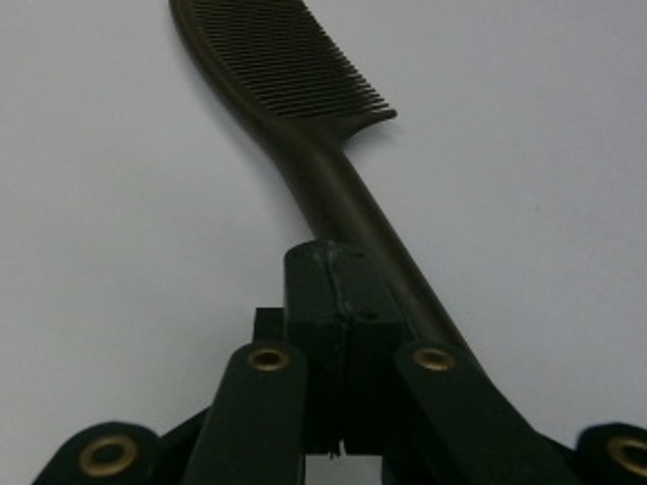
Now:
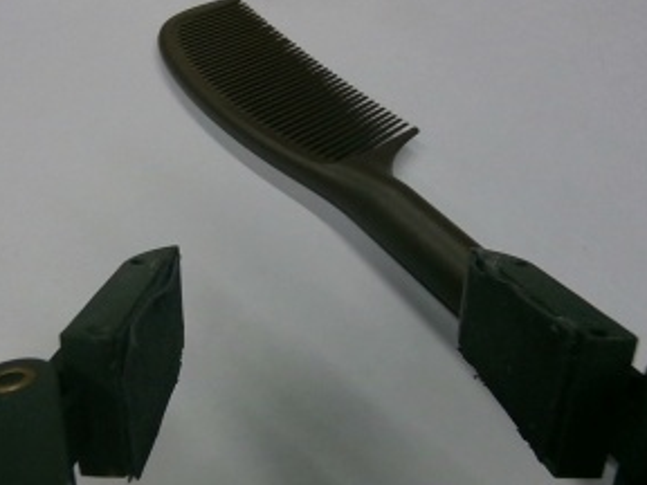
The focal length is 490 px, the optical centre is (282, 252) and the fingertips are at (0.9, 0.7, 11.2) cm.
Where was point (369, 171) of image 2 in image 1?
[310, 135]
